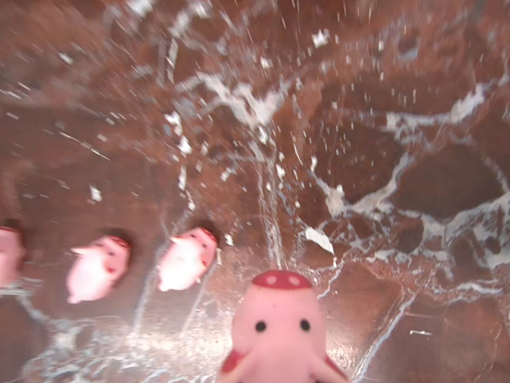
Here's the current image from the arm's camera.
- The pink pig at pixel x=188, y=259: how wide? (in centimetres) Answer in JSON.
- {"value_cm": 3.2}
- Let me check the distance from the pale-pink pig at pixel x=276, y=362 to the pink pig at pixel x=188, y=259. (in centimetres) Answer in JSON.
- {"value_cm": 15.0}
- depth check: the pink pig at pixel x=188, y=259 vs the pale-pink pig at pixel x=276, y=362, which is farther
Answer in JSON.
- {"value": "pink pig"}
